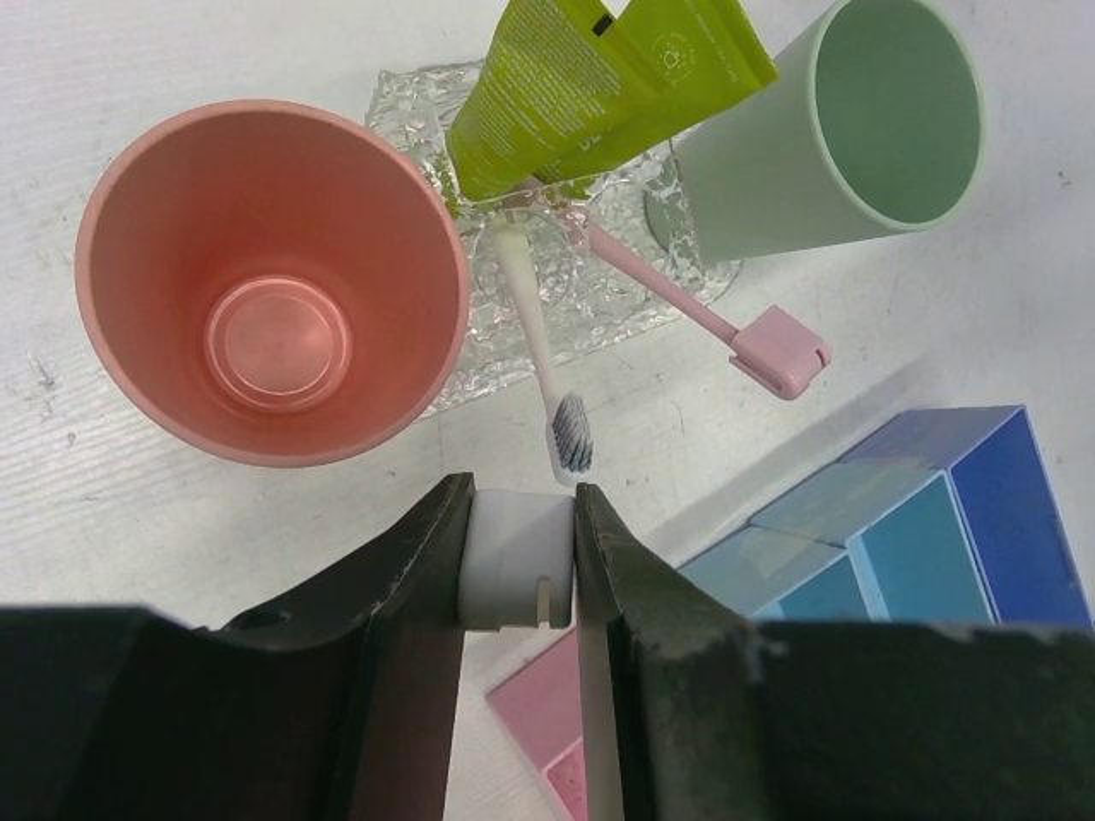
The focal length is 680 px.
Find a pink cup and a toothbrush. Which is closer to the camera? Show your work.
Pink cup: pixel (271, 264), depth: about 26.4 cm
Toothbrush: pixel (568, 423), depth: about 17.3 cm
Compare the depths: 17.3 < 26.4
Answer: toothbrush
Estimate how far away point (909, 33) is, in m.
0.252
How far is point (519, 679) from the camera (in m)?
0.313
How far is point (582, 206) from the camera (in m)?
0.247
